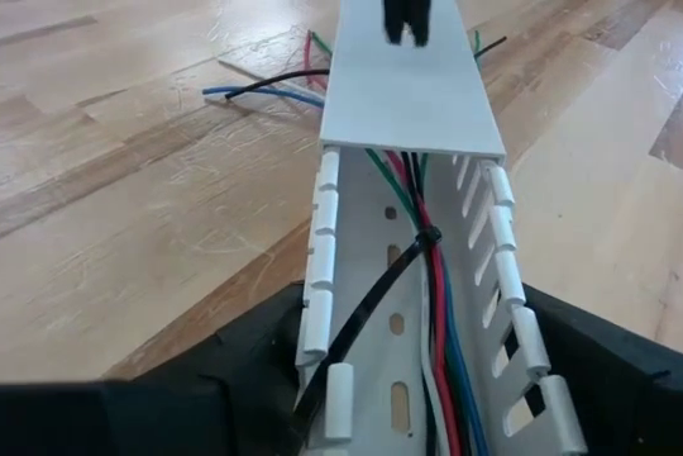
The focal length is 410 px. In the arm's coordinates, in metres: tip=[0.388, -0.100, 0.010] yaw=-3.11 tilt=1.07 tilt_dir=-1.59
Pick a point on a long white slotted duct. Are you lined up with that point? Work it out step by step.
Long white slotted duct: at (401, 379)
Spot straight below the gripper: (403, 331)
Offset right in the image ≈ -0.001 m
Offset up in the image ≈ -0.014 m
Image right, in the arm's axes = (cos(yaw), sin(yaw)) = (cos(-3.11), sin(-3.11)) = (-1.000, -0.032)
Image up, in the arm's axes = (-sin(yaw), cos(yaw)) = (0.032, -1.000)
Move = offset right × image right + offset up × image up = -0.001 × (-1.000, -0.032) + (-0.014) × (0.032, -1.000) = (0.001, 0.014) m
Goal = tip + move = (0.388, -0.100) + (0.001, 0.014) = (0.389, -0.086) m
Distance to move = √(0.001² + 0.014²) = 0.014 m
Lined up (within 0.02 m)? 0.014 < 0.02, so yes
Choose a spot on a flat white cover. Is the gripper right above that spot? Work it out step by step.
Flat white cover: at (401, 94)
Spot straight below the gripper: (403, 331)
Offset right in the image ≈ -0.004 m
Offset up in the image ≈ 0.052 m
Image right, in the arm's axes = (cos(yaw), sin(yaw)) = (cos(-3.11), sin(-3.11)) = (-1.000, -0.032)
Image up, in the arm's axes = (-sin(yaw), cos(yaw)) = (0.032, -1.000)
Move = offset right × image right + offset up × image up = -0.004 × (-1.000, -0.032) + 0.052 × (0.032, -1.000) = (0.006, -0.052) m
Goal = tip + move = (0.388, -0.100) + (0.006, -0.052) = (0.394, -0.152) m
Distance to move = √(0.006² + (-0.052)²) = 0.052 m
Lined up (within 0.02 m)? 0.052 ≥ 0.02, so no
